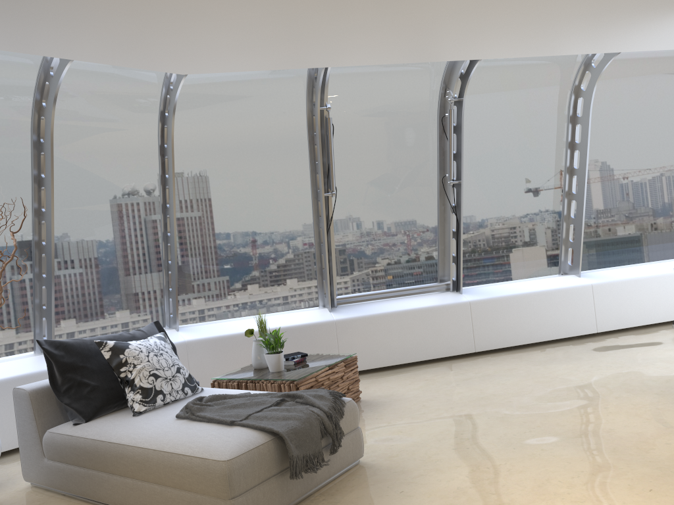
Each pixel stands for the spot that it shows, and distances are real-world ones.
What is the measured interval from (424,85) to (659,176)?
337 centimetres

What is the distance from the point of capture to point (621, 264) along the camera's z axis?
7477 millimetres

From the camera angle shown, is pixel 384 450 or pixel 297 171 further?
pixel 297 171

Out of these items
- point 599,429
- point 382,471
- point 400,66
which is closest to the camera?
point 382,471

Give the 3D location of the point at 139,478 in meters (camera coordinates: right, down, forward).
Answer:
(-1.09, 1.24, 3.21)

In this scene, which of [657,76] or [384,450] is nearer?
[384,450]

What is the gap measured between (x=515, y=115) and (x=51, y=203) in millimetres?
4875

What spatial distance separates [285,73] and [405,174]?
174cm

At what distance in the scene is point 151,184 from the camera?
5837 millimetres

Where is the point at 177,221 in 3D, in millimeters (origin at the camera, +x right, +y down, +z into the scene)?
(-1660, -318, 6070)

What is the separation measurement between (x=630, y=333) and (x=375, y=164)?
3.60 metres

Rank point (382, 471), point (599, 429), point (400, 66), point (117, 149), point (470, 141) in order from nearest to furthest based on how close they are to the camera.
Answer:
point (382, 471) → point (599, 429) → point (117, 149) → point (400, 66) → point (470, 141)

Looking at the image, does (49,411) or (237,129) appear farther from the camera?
(237,129)

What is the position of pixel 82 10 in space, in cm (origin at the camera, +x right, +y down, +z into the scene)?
(-146, -139, 336)

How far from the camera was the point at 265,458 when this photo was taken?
9.85 ft

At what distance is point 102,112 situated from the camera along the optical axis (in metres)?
5.31

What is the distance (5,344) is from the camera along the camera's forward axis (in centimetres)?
520

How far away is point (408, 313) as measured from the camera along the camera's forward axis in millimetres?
6348

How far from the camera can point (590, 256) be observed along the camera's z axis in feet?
24.1

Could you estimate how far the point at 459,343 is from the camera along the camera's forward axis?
21.2 ft

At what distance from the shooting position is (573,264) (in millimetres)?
7086

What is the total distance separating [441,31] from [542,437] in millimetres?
2968

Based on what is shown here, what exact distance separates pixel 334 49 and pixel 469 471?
314 cm
